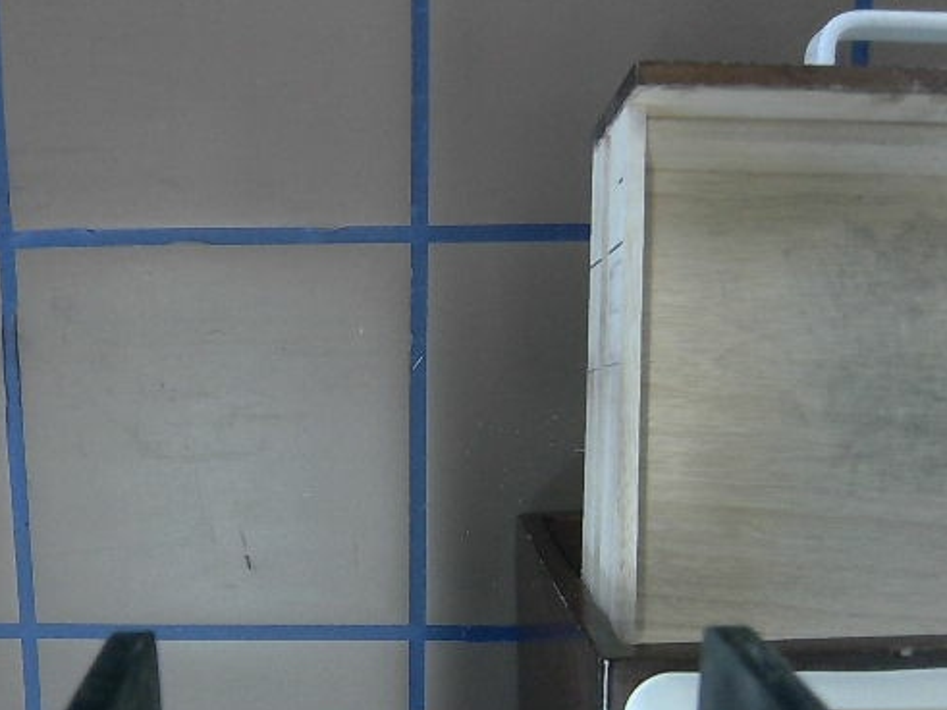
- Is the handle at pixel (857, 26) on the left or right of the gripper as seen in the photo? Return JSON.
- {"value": "right"}
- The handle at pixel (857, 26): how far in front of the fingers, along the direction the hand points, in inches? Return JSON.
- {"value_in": 9.8}
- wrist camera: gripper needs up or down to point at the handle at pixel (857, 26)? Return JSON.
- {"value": "up"}
